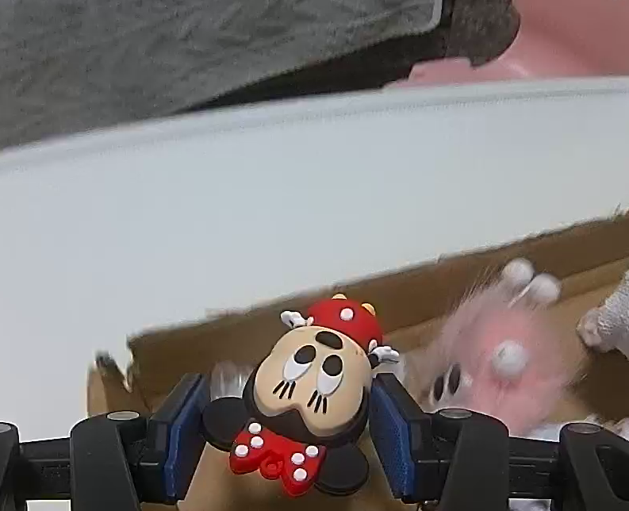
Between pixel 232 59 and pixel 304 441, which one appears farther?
pixel 232 59

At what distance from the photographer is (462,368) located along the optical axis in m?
0.19

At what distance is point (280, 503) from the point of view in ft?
0.67

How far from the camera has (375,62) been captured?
1047 mm

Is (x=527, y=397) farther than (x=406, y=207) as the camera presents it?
No

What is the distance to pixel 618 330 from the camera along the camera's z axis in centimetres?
18.0

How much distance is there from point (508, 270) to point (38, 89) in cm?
92.8

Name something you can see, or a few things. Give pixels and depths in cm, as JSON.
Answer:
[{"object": "mouse toy", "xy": [308, 395], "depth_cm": 13.3}, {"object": "box", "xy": [494, 260], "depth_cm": 22.8}]

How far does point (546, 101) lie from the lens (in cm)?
37.3

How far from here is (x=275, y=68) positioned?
3.293 feet

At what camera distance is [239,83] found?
101.2cm

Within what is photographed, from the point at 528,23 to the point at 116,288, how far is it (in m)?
0.74

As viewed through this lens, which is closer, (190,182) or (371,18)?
(190,182)

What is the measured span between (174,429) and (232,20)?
2.998ft

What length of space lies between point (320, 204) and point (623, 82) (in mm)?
266

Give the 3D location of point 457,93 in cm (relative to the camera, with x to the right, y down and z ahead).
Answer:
(9.5, -10.7, 37.7)

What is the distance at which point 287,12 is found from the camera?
928 mm

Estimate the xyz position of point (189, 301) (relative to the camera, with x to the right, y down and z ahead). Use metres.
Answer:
(-0.057, 0.021, 0.269)
